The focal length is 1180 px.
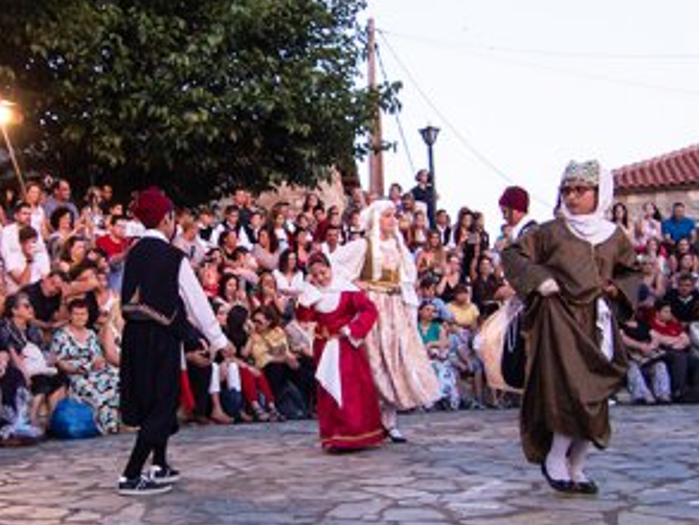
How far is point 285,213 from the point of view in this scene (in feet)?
56.8

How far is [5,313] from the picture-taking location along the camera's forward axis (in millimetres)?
11495

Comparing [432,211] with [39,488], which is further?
[432,211]

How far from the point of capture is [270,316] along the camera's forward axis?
14002 millimetres

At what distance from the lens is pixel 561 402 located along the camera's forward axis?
23.2 feet

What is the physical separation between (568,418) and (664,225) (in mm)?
15480

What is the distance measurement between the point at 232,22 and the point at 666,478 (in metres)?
15.6

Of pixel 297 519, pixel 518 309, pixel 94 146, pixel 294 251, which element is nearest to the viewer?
pixel 297 519

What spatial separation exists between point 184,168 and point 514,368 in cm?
1499

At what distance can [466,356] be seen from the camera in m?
15.5

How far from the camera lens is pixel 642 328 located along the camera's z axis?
52.9 ft

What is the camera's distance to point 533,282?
7.21 meters

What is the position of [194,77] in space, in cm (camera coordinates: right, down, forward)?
(-281, -334, 2110)

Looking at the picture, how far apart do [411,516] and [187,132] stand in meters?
14.7

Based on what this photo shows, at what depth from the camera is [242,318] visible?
1385 centimetres

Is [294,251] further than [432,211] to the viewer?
No

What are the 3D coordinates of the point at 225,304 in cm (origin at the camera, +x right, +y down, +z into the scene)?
(-147, 49, 1382)

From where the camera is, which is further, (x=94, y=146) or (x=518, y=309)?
(x=94, y=146)

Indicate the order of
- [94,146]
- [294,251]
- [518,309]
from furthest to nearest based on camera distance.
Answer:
[94,146] > [294,251] > [518,309]

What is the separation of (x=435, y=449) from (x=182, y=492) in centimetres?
297

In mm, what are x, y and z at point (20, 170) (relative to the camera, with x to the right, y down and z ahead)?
(-5987, -1669, 21053)

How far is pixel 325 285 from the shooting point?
987cm

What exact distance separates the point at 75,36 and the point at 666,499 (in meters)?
13.5
